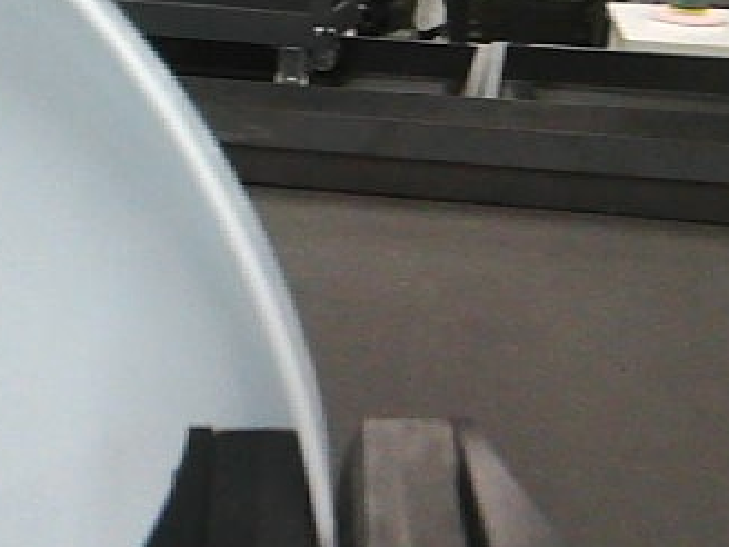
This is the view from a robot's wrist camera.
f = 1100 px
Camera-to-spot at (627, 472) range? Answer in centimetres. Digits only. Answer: 67.0
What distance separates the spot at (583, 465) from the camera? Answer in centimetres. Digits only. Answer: 67.6
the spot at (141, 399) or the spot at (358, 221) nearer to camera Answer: spot at (141, 399)
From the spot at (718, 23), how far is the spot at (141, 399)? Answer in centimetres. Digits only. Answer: 239.1
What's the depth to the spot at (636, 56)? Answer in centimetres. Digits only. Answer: 191.9
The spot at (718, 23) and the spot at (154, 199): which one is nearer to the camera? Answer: spot at (154, 199)
